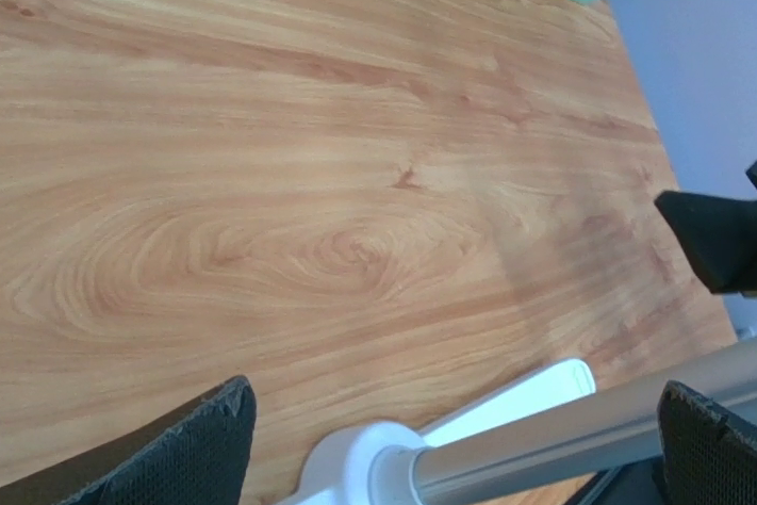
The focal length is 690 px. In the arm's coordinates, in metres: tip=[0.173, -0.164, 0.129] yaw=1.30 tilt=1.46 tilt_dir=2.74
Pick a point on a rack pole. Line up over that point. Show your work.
Rack pole: pixel (727, 379)
Going straight down, the gripper lands at: (159, 492)
Offset right in the picture ≈ 0.071 m
Offset up in the picture ≈ 0.019 m
Picture right, in the arm's axes = (cos(yaw), sin(yaw)) = (cos(1.30), sin(1.30)) = (0.267, 0.964)
Picture up, in the arm's axes = (-sin(yaw), cos(yaw)) = (-0.964, 0.267)
Move = offset right · picture right + offset up · picture up = 0.071 · (0.267, 0.964) + 0.019 · (-0.964, 0.267) = (0.001, 0.074) m
Goal = tip + move = (0.173, -0.164) + (0.001, 0.074) = (0.174, -0.090) m
Length of the move = √(0.001² + 0.074²) = 0.074 m
Lined up to begin with (within 0.02 m)? 0.074 ≥ 0.02, so no
